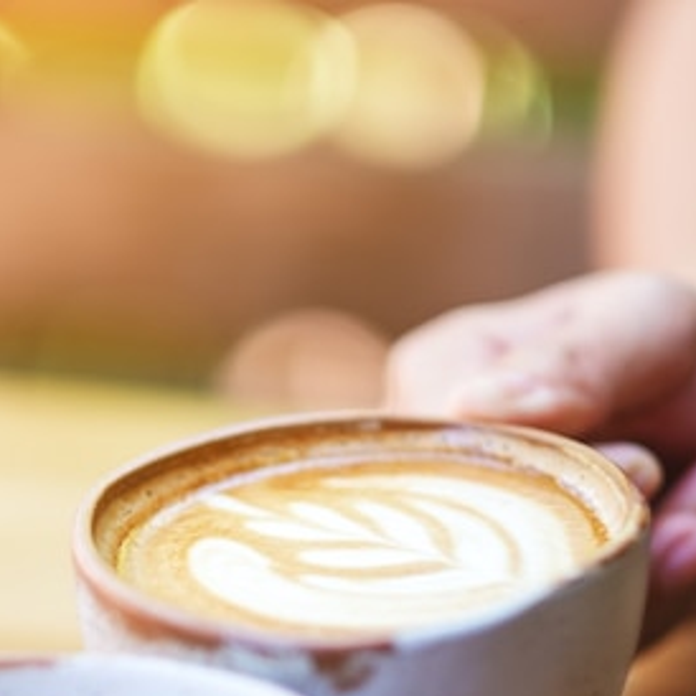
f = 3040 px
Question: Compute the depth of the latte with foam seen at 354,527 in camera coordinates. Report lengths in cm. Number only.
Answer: 51.0

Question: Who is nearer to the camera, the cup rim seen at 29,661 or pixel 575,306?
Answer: cup rim seen at 29,661

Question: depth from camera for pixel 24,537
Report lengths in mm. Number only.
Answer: 704

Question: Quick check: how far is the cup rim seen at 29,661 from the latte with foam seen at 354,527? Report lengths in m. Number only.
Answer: 0.085

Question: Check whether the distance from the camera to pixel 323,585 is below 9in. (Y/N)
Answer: N.

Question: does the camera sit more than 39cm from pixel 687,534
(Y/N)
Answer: Y.

